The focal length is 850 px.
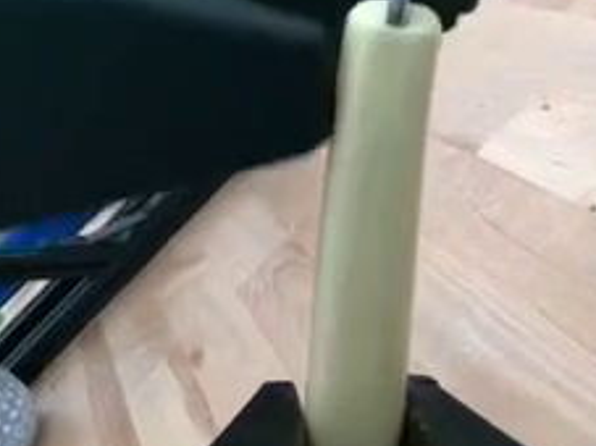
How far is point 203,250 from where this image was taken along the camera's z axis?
1.877 ft

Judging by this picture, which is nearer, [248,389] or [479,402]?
[479,402]

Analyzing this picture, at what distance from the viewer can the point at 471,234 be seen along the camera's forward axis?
0.397 meters

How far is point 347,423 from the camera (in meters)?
0.090

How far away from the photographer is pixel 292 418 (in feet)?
0.296

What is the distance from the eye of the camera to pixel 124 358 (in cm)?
54.6

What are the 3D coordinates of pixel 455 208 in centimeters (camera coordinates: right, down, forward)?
(7.6, -0.6, 41.8)

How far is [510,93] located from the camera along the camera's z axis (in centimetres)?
45.5

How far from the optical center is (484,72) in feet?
1.586

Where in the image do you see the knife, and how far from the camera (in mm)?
(361, 292), 88 mm

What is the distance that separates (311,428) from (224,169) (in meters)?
0.030

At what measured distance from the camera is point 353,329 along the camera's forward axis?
89 millimetres

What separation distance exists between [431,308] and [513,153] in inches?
3.59

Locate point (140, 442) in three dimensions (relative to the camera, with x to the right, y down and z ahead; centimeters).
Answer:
(-8.9, 12.3, 46.6)

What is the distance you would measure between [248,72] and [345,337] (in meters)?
0.029

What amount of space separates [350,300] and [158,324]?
0.471 m

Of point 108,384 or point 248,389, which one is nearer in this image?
point 248,389

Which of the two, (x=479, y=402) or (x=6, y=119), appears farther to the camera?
(x=479, y=402)
